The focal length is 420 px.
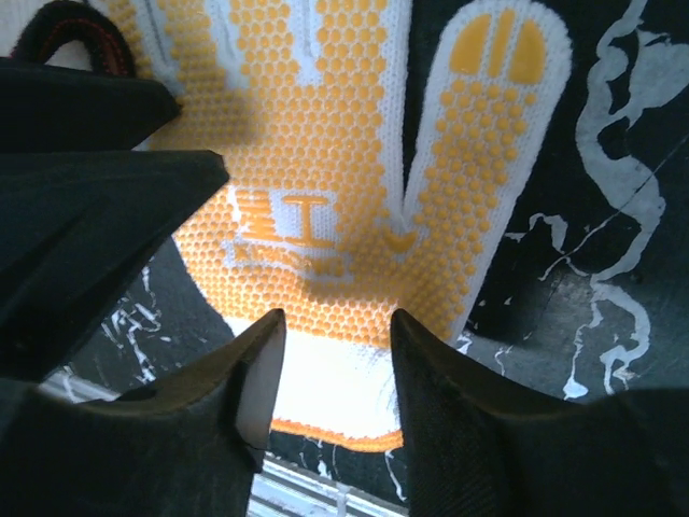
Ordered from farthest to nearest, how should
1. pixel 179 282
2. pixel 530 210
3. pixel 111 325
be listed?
pixel 111 325
pixel 179 282
pixel 530 210

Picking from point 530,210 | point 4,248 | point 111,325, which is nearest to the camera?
point 4,248

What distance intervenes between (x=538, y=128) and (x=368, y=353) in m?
0.094

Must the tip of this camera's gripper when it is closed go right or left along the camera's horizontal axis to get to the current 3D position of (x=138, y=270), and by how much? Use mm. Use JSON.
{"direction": "left", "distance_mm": 59}

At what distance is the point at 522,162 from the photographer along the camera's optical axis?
112 millimetres

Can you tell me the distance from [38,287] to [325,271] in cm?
8.5

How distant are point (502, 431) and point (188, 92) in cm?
14.1

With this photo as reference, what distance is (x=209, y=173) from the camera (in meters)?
0.123

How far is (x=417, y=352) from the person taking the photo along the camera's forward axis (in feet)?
0.341

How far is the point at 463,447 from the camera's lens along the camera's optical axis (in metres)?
0.065

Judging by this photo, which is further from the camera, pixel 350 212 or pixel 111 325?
pixel 111 325

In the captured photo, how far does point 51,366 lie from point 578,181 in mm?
152

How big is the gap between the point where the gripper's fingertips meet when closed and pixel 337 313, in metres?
0.008

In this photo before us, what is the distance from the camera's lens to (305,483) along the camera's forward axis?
0.766 feet

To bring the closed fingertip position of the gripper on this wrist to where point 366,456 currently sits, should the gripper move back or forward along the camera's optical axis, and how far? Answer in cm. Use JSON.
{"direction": "forward", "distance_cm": 5.2}

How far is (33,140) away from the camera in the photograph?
0.129 m

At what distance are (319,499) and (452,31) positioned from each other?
9.24 inches

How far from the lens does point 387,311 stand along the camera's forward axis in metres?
0.148

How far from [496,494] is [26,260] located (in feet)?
0.368

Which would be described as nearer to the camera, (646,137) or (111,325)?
(646,137)

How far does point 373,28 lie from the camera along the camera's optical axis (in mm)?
111

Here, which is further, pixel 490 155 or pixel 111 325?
pixel 111 325

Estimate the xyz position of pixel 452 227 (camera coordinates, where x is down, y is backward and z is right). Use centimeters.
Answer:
(-1.1, -12.6, 3.2)

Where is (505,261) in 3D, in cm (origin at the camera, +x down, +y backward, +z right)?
(-0.1, -13.2, 5.0)

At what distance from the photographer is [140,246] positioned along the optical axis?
12.2 cm

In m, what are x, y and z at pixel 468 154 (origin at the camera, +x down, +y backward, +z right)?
(-0.030, -0.116, 0.034)

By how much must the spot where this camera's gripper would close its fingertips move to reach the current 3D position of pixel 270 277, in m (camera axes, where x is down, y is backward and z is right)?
(-0.014, -0.014, -0.026)
